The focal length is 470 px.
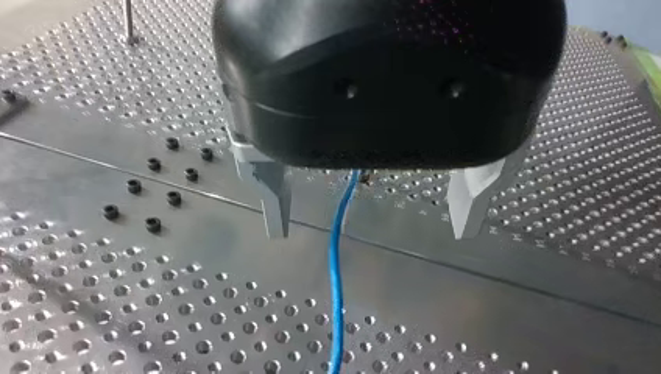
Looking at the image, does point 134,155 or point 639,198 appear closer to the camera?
point 134,155

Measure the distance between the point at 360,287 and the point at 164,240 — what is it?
0.452 ft

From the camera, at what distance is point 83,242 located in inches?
12.14

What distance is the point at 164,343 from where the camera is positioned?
0.873 ft

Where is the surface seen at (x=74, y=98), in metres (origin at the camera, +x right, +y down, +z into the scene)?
(-0.232, -0.091, 0.422)

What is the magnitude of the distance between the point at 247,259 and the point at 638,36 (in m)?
1.113

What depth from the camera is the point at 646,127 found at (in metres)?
0.615

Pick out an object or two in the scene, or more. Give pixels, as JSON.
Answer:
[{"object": "blue cable", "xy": [337, 273]}]

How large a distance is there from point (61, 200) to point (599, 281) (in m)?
0.410

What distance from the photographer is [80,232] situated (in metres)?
0.313

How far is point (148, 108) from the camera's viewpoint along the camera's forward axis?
0.434 meters

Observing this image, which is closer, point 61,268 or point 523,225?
point 61,268

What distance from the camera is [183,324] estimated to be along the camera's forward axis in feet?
0.910

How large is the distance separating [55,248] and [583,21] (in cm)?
120.1

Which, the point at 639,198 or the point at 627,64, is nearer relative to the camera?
the point at 639,198

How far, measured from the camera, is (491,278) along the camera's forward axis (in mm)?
360

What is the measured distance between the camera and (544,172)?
48.5 cm

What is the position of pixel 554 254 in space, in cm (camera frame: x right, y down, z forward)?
(18.1, 4.4, 39.4)
